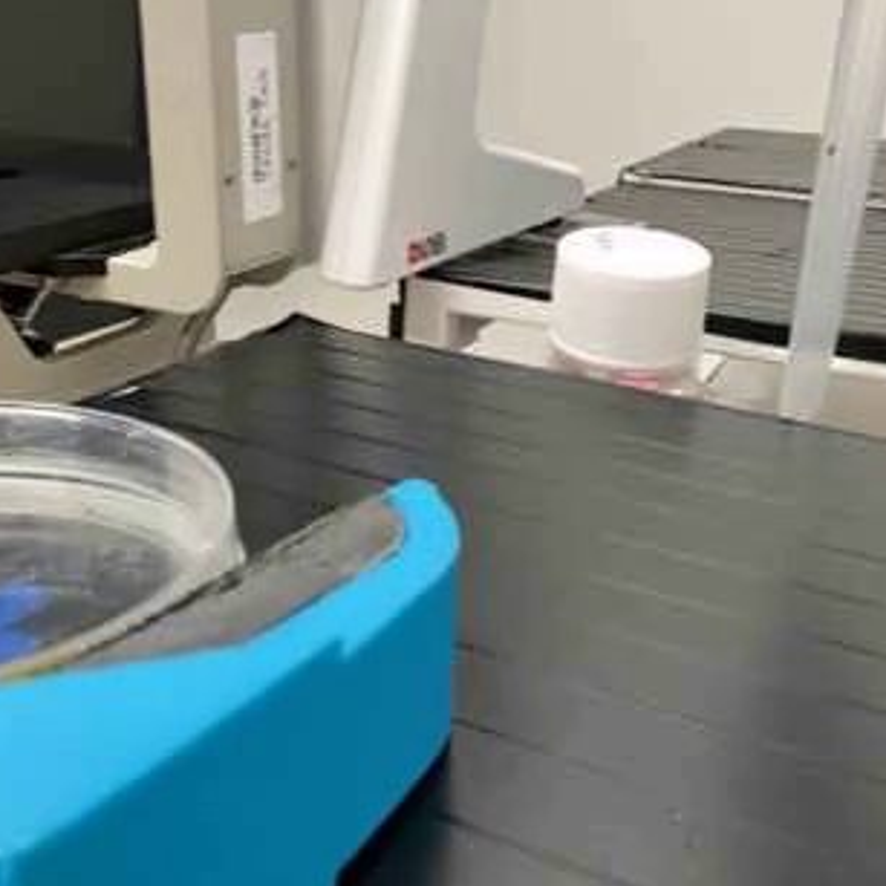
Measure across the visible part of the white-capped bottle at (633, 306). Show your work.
Physical size ≈ 3.6 cm
Edges: (551, 297), (706, 315)
Size in the image = √((706 − 551)² + (315 − 297)²) = 156 px
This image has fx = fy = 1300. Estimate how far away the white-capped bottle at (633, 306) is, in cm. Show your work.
Depth = focal length × physical size / size in the image = 1300 × 3.6 / 156 = 30.0 cm
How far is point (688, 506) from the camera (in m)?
0.23
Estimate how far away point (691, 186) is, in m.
0.51
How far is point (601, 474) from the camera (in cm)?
24.5
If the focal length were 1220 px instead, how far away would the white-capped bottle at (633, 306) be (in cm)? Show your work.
Depth = focal length × physical size / size in the image = 1220 × 3.6 / 156 = 28.2 cm
